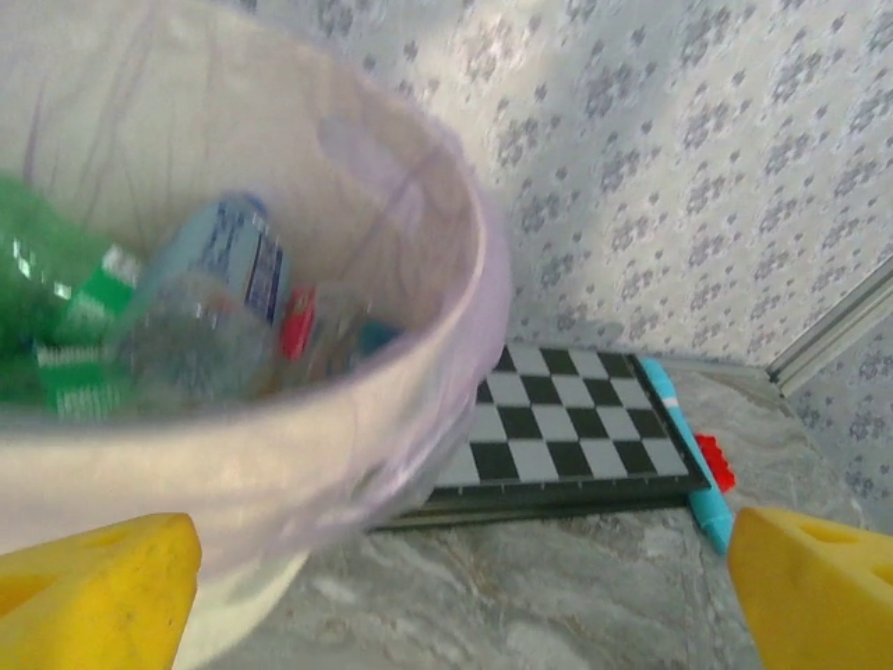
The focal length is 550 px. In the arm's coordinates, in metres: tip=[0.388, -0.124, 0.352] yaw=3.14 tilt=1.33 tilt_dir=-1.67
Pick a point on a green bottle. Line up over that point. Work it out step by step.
Green bottle: at (66, 278)
Spot straight below the gripper: below the image
Error right in the image ≈ -0.153 m
Error up in the image ≈ 0.163 m
Image right, in the arm's axes = (cos(yaw), sin(yaw)) = (cos(3.14), sin(3.14)) = (-1.000, 0.002)
Image up, in the arm's axes = (-sin(yaw), cos(yaw)) = (-0.002, -1.000)
Move = error right × image right + error up × image up = -0.153 × (-1.000, 0.002) + 0.163 × (-0.002, -1.000) = (0.153, -0.163) m
Target = tip + move = (0.388, -0.124) + (0.153, -0.163) = (0.541, -0.287) m
Distance to move = √(0.153² + (-0.163)²) = 0.224 m
Lined up already (within 0.02 m)? 0.224 ≥ 0.02, so no
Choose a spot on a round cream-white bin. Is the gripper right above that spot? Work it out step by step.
Round cream-white bin: at (144, 108)
Spot straight below the gripper: below the image
Error right in the image ≈ -0.158 m
Error up in the image ≈ 0.258 m
Image right, in the arm's axes = (cos(yaw), sin(yaw)) = (cos(3.14), sin(3.14)) = (-1.000, 0.002)
Image up, in the arm's axes = (-sin(yaw), cos(yaw)) = (-0.002, -1.000)
Move = error right × image right + error up × image up = -0.158 × (-1.000, 0.002) + 0.258 × (-0.002, -1.000) = (0.157, -0.258) m
Target = tip + move = (0.388, -0.124) + (0.157, -0.258) = (0.545, -0.382) m
Distance to move = √(0.157² + (-0.258)²) = 0.302 m
Lined up (within 0.02 m)? 0.302 ≥ 0.02, so no
